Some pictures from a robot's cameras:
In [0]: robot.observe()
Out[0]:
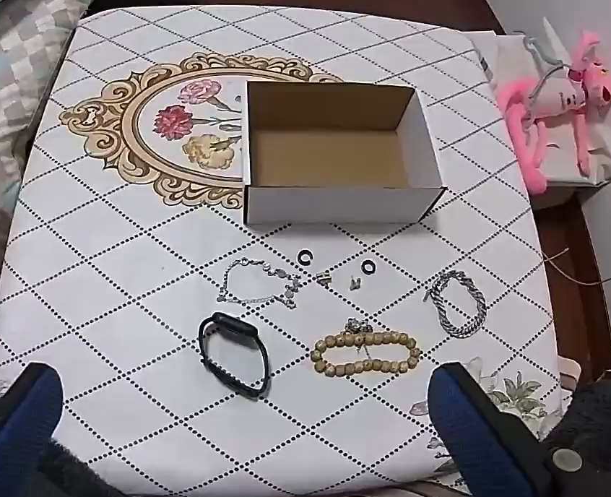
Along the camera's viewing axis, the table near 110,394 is 13.0 inches out.
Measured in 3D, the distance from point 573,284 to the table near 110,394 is 40.3 inches.
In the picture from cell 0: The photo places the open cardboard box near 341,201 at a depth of 15.1 inches.
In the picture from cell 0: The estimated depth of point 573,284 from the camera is 37.1 inches.
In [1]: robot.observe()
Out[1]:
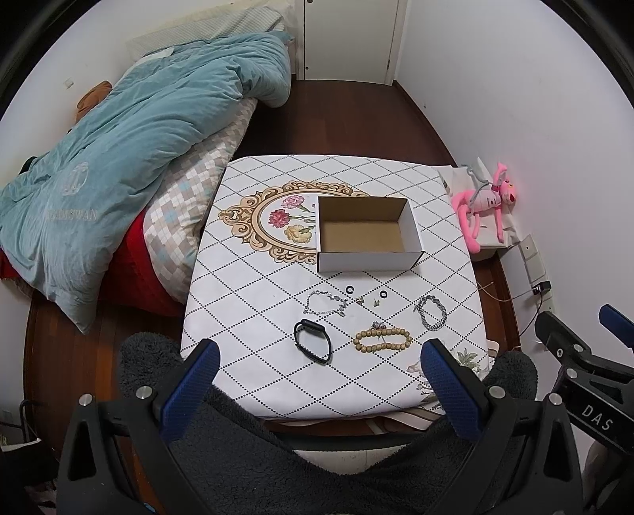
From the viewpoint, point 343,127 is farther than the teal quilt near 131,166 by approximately 40.0 inches.
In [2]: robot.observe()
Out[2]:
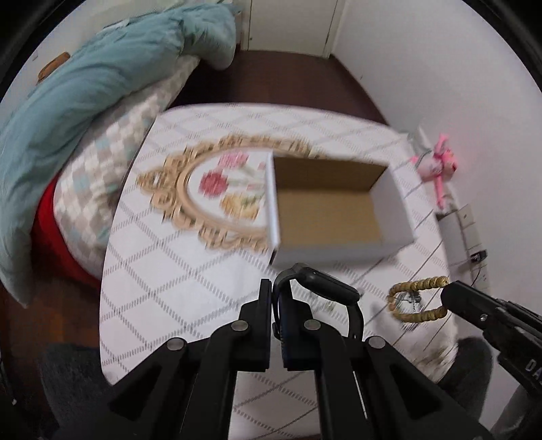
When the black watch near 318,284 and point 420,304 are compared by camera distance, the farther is point 420,304.
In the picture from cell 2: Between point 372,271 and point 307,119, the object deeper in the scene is point 307,119.
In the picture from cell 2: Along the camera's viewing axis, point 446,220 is 26.6 inches out.
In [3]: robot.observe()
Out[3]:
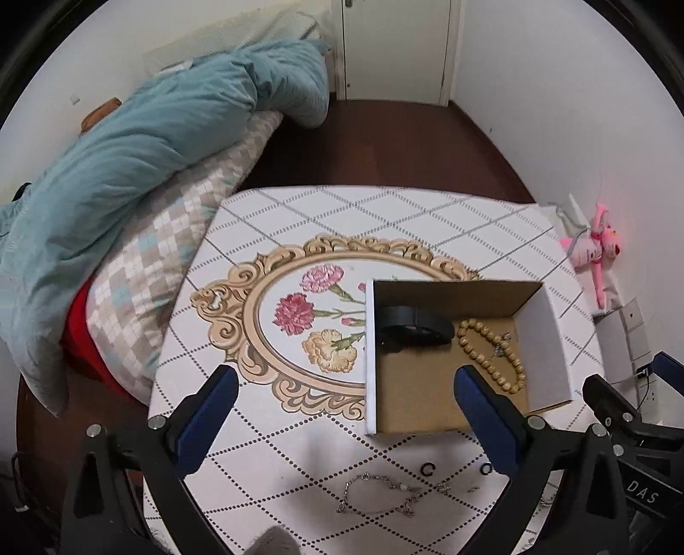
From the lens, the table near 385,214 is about 13.5 inches away.
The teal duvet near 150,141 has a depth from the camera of 10.5 inches.
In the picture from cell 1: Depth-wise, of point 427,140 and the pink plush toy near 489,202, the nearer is the pink plush toy near 489,202.
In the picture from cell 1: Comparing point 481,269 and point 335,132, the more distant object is point 335,132.
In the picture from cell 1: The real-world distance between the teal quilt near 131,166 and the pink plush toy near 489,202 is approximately 45.1 inches.
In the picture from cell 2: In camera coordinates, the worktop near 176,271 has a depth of 9.2 inches.
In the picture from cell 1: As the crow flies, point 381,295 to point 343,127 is 53.5 inches.
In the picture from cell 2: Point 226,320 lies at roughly 8.6 inches from the camera.
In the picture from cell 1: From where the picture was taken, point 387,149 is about 50.5 inches away.
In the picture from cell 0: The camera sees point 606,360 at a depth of 32.4 inches.
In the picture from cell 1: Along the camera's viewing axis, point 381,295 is 16.1 inches out.
